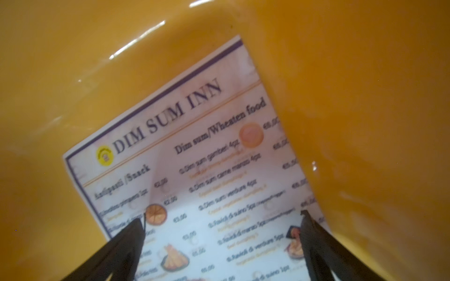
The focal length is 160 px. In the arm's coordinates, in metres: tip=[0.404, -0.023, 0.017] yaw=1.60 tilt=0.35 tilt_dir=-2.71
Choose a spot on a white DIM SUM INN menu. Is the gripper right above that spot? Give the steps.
White DIM SUM INN menu: pixel (191, 165)
Spot straight below the gripper: (222, 222)
Error right in the picture: about -0.020 m
Error up in the picture: about 0.035 m
Picture right, in the arm's axes = (cos(yaw), sin(yaw)) = (cos(1.60), sin(1.60)) = (-0.029, 1.000)
Picture up, in the arm's axes = (-sin(yaw), cos(yaw)) = (-1.000, -0.029)
Move = error right * picture right + error up * picture up = -0.020 * (-0.029, 1.000) + 0.035 * (-1.000, -0.029) = (-0.034, -0.021) m
Target = tip + move = (0.404, -0.023) + (-0.034, -0.021) = (0.370, -0.044) m
Length of the move = sqrt((-0.034)^2 + (-0.021)^2) = 0.040 m
Lined up (within 0.02 m)? 0.040 >= 0.02, so no
